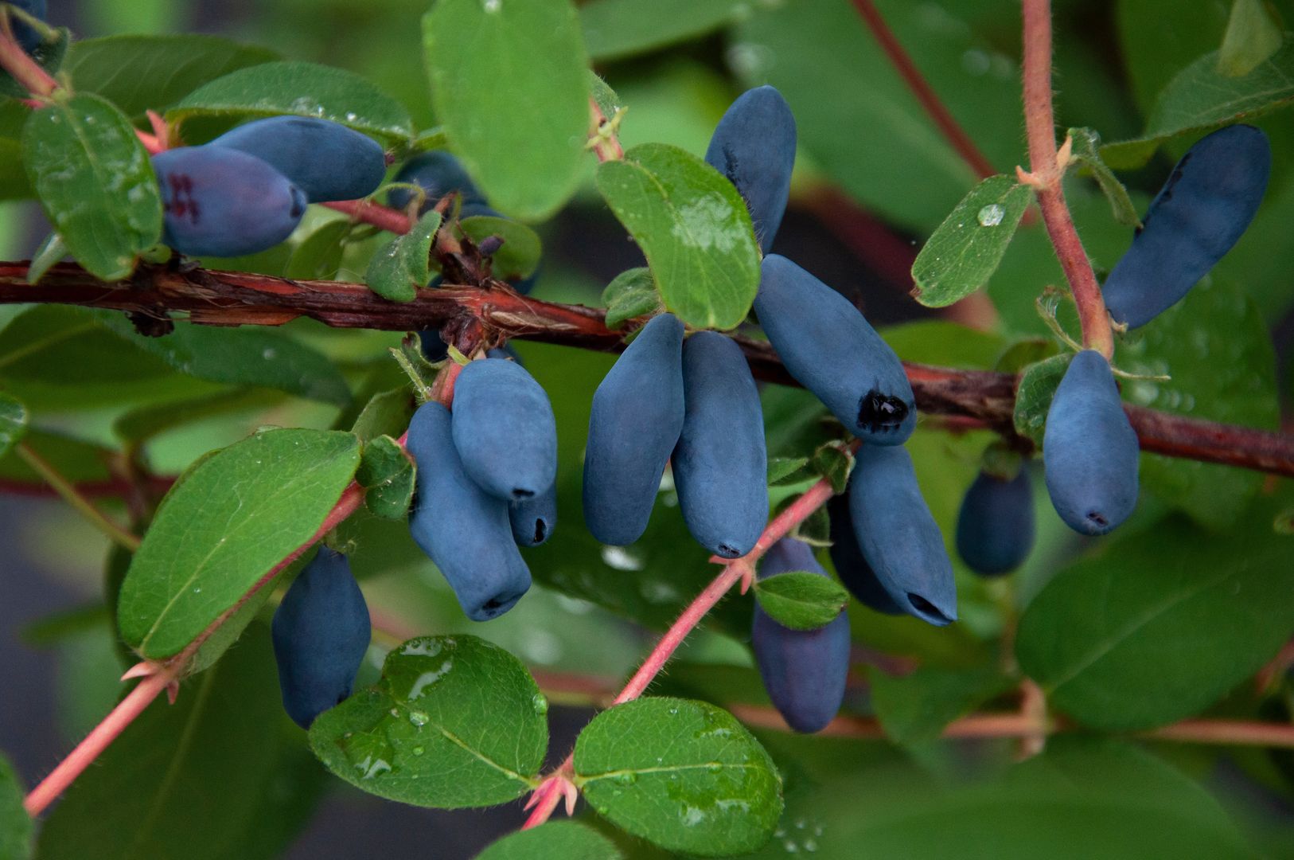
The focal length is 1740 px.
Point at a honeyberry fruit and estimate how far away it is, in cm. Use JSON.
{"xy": [633, 433], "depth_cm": 16.2}
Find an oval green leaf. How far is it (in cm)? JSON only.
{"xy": [229, 531], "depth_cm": 16.1}
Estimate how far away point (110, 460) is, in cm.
23.8
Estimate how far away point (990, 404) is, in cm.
18.3
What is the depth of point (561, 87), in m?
0.15
